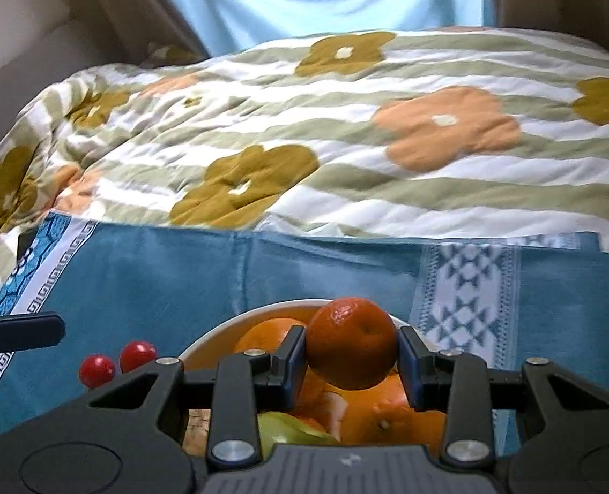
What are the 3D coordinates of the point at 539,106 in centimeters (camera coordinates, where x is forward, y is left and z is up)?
(66.2, -46.1, 28.4)

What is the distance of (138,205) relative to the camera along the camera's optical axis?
85.1cm

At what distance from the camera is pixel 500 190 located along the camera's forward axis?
56.2 cm

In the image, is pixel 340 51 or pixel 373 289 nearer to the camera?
pixel 373 289

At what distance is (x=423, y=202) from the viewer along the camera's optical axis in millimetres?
606

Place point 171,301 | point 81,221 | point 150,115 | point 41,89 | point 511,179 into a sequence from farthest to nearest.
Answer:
point 41,89 → point 150,115 → point 511,179 → point 81,221 → point 171,301

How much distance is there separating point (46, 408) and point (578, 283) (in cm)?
44.8

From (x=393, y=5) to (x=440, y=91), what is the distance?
72.8cm

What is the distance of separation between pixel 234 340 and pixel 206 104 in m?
0.95

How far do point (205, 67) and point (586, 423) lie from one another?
4.790 ft

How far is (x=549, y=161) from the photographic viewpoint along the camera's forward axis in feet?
1.85

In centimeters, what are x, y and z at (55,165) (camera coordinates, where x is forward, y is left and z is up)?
(101.2, 75.3, 23.7)

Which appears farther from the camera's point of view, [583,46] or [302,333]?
[583,46]

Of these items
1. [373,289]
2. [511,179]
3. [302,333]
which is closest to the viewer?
[302,333]

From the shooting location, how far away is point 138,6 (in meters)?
1.43

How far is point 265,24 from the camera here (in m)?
1.45

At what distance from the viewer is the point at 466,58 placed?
32.90 inches

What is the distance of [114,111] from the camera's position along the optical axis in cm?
117.7

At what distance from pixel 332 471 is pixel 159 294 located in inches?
12.54

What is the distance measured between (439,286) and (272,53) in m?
1.12

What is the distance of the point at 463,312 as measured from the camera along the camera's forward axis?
24.7 centimetres

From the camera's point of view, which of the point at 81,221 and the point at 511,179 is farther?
the point at 511,179

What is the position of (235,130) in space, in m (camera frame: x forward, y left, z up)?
(0.923, 0.169, 0.277)
